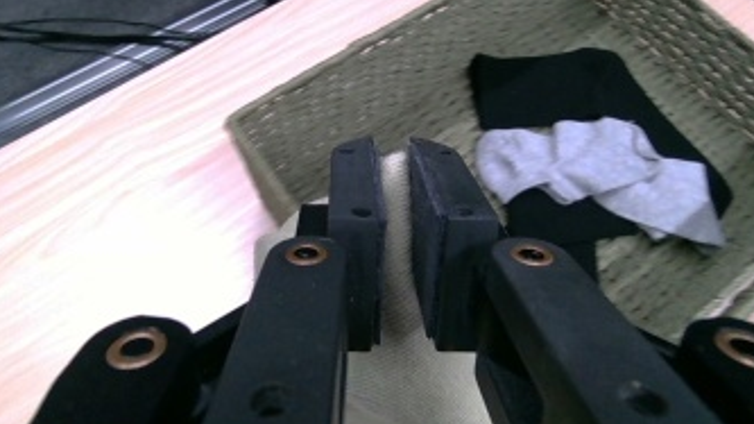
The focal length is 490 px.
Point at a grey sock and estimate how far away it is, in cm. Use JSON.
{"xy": [603, 168], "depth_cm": 38.1}
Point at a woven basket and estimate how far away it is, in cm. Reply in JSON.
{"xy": [329, 91], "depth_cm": 34.0}
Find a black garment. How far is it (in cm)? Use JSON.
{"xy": [580, 85], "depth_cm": 43.6}
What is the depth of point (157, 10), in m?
1.324
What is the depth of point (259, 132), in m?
0.324
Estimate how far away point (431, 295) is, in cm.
8.7
